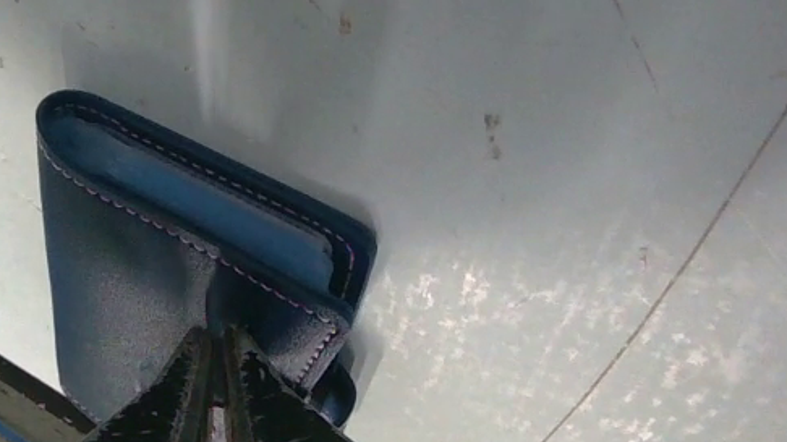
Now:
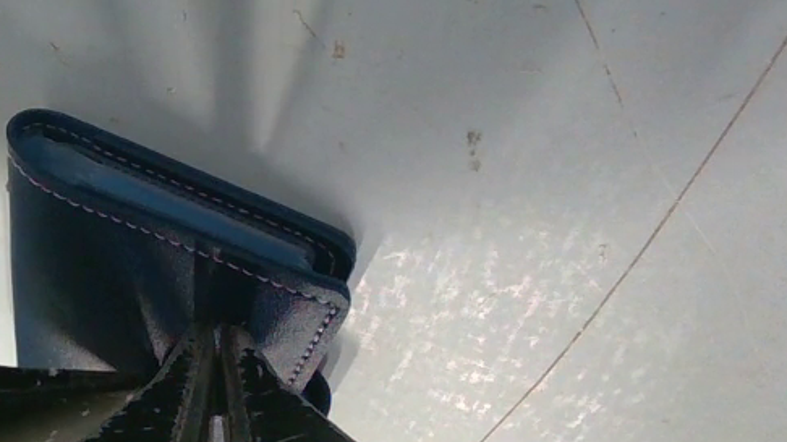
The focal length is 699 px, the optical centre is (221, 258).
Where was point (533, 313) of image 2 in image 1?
[570, 322]
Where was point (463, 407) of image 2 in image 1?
[502, 423]
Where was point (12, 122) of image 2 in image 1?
[41, 105]
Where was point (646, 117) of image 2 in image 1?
[685, 98]
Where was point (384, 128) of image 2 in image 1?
[397, 110]
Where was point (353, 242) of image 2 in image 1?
[373, 234]
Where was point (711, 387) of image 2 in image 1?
[784, 424]
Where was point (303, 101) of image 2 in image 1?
[313, 80]
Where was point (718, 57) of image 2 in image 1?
[769, 24]
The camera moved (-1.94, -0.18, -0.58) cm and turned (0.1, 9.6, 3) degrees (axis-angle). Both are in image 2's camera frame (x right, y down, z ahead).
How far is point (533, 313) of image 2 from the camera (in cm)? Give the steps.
Same point in image 1: (570, 322)
Lens distortion: small
Without the rotation = (570, 322) rotated by (-0.1, -9.6, -3) degrees = (437, 305)
Shift in x = 437 - 533 = -96 px
Pixels from centre = 437 - 221 = 216 px
Depth = (focal length * move right - pixels from centre * move ahead) / shift = (699 * (-1.94) - 216 * (-0.58)) / (-96) = (-1356.06 - (-125.28)) / (-96) = -1230.78 / (-96) = 12.8 cm
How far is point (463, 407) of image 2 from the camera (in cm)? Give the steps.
Same point in image 1: (502, 423)
Lens distortion: small
Without the rotation = (502, 423) rotated by (-0.1, -9.6, -3) degrees = (381, 405)
Shift in x = 381 - 463 = -82 px
Pixels from centre = 381 - 221 = 160 px
Depth = (focal length * move right - pixels from centre * move ahead) / shift = (699 * (-1.94) - 160 * (-0.58)) / (-82) = (-1356.06 - (-92.8)) / (-82) = -1263.26 / (-82) = 15.4 cm
